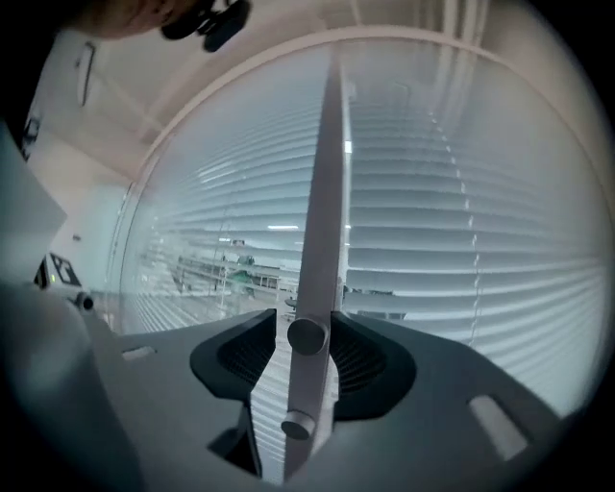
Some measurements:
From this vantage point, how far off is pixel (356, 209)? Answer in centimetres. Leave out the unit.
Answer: 16.6
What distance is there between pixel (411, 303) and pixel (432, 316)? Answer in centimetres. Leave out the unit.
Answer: 3.1
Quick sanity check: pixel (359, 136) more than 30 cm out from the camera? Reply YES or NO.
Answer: NO
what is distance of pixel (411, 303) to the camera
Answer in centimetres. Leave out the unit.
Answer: 12.7
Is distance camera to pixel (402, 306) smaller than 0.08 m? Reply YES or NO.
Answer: NO
